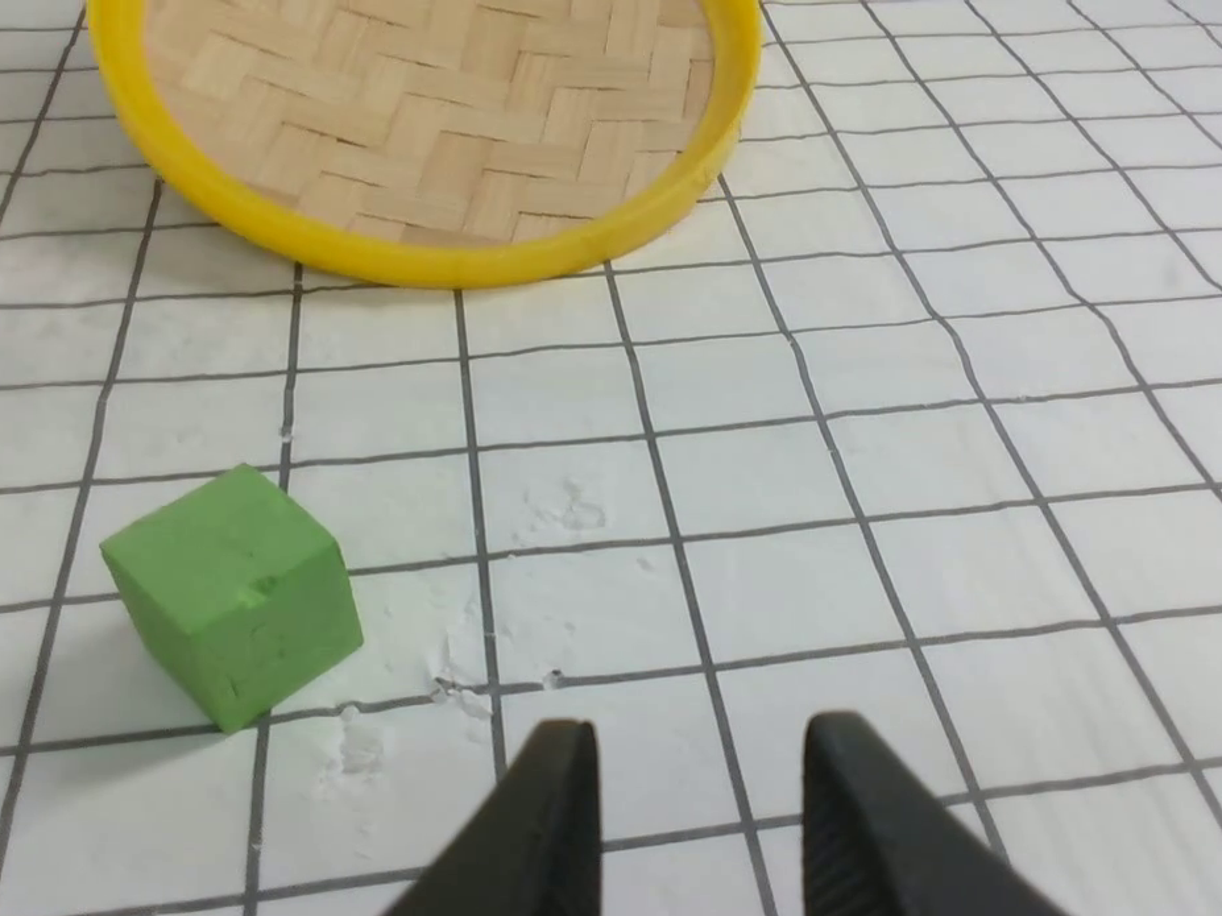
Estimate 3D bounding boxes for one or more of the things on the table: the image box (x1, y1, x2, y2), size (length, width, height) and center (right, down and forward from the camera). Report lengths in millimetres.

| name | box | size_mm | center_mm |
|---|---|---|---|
| green cube | [100, 465, 363, 733] | [36, 34, 35] | [-78, 32, 252] |

